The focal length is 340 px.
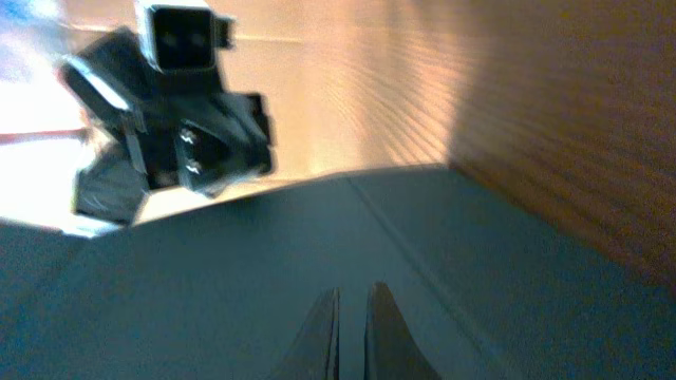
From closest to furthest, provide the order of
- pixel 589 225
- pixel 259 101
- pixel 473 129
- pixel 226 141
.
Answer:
1. pixel 589 225
2. pixel 226 141
3. pixel 473 129
4. pixel 259 101

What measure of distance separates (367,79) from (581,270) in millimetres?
327

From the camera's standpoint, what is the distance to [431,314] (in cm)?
13.3

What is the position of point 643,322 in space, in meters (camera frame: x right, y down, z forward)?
(0.109, 0.047, 0.120)

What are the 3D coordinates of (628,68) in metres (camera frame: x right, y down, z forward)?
(0.111, -0.045, 0.128)

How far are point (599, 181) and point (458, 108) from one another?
11.1 cm

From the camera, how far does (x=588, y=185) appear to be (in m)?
0.150

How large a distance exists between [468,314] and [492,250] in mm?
47

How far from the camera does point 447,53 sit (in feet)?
0.796

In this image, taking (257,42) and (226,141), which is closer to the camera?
(226,141)

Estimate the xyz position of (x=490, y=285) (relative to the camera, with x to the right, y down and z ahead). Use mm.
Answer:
(66, 41, 144)

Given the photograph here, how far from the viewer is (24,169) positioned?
0.864 metres

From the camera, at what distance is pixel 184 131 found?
0.227m

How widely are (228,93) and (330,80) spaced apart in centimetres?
38.6

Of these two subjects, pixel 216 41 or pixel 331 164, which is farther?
pixel 331 164

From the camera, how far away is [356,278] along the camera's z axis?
0.155 meters

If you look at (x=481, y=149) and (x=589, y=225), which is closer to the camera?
(x=589, y=225)

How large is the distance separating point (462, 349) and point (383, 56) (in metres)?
0.308

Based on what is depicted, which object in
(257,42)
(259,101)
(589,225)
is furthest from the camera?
(257,42)

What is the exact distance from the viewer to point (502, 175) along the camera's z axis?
20.5 cm

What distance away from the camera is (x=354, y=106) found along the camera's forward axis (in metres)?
0.489

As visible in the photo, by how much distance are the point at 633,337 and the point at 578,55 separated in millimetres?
113

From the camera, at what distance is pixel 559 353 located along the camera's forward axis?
11.2 centimetres
